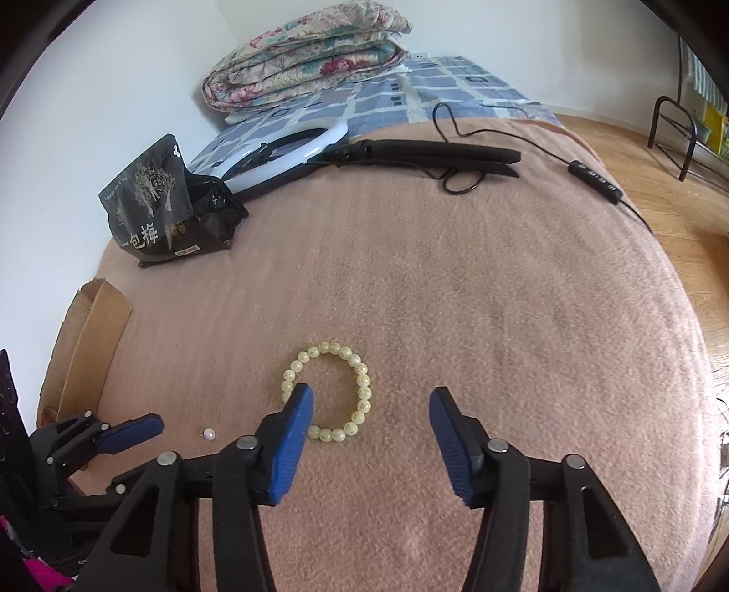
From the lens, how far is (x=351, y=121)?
43.4cm

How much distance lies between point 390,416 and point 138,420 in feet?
0.571

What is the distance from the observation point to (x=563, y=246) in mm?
176

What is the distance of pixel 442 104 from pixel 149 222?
1.724ft

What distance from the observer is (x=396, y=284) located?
0.197m

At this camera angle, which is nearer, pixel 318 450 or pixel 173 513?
pixel 173 513

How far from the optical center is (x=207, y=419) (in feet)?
0.577

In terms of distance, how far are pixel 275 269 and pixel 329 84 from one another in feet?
2.859

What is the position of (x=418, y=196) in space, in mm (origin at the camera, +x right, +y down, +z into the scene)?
(49, -113, 244)

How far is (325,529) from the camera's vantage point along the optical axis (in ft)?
0.398

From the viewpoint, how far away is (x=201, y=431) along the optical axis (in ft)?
0.564

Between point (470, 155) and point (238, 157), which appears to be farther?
point (238, 157)

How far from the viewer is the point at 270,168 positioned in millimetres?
299

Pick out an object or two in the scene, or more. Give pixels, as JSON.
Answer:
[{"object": "yellow bead bracelet", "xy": [329, 392]}, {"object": "cardboard box", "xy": [91, 337]}, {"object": "ring light", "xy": [292, 150]}]

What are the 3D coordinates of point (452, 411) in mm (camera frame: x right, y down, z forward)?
(30, 33, 91)

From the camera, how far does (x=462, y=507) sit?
0.113 meters

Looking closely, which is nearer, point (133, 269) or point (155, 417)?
point (155, 417)

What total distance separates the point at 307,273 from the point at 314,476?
154 mm
